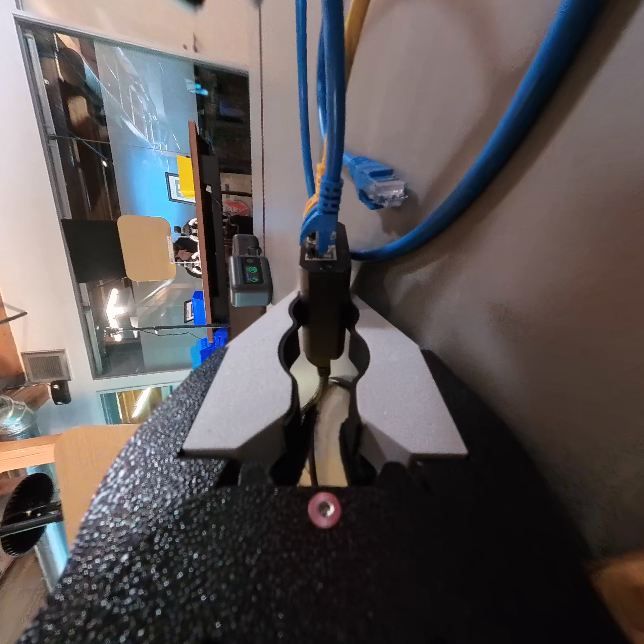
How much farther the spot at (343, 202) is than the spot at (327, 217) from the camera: 61 mm.
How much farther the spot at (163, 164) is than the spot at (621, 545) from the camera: 3185 mm.
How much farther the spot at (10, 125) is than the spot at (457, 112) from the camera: 2594 mm.
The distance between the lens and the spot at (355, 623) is 38 mm.
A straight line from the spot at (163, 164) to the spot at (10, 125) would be 1310 mm long.
